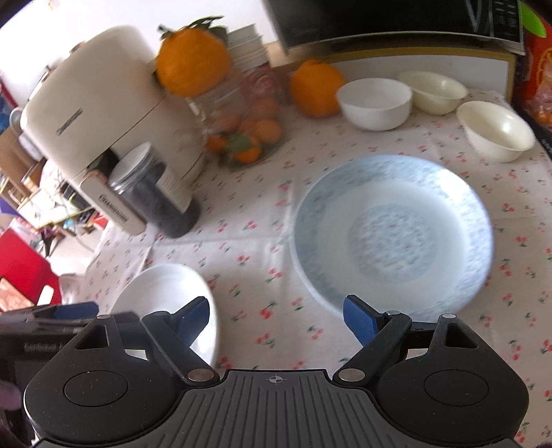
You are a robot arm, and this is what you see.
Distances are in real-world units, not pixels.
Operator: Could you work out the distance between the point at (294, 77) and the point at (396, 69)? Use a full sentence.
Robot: The 3D distance between the point at (294, 77) and the point at (396, 69) comes to 0.197 meters.
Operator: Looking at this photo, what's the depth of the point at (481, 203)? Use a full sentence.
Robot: The estimated depth of the point at (481, 203) from the camera is 0.172 meters.
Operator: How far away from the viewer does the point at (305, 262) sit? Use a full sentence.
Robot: By my estimate, the point at (305, 262) is 0.210 meters from the camera.
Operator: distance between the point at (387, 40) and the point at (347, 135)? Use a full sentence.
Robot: Measured point to point, the point at (387, 40) and the point at (347, 135) are 0.246 meters apart.
